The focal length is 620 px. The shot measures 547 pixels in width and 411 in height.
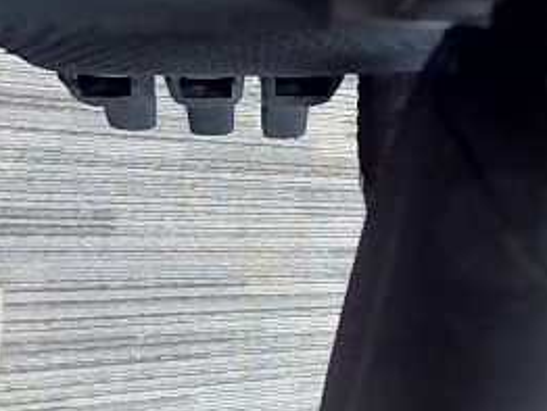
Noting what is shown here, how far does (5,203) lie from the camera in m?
0.540

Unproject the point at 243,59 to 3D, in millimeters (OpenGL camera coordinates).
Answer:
(-4, 20, -84)

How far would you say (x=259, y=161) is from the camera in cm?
62.9

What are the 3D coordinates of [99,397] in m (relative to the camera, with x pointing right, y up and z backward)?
(-0.160, -0.175, -0.572)

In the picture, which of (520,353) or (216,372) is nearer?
(520,353)

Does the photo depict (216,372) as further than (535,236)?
Yes

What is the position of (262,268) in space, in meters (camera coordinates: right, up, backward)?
(-0.012, -0.063, -0.629)

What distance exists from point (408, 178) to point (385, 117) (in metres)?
0.030

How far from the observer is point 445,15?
0.197 ft

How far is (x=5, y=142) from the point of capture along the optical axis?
1.769 ft

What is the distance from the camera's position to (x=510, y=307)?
0.055m

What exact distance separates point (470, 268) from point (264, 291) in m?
0.580

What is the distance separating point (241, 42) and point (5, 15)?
2.8 centimetres

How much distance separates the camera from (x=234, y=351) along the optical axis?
618mm

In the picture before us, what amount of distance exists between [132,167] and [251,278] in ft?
0.530

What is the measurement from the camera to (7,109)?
1.769 ft

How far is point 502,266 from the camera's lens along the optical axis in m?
0.055

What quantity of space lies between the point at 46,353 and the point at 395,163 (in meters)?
0.552

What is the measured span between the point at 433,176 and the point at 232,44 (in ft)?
0.105

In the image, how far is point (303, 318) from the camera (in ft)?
2.121

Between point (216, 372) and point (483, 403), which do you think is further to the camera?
point (216, 372)
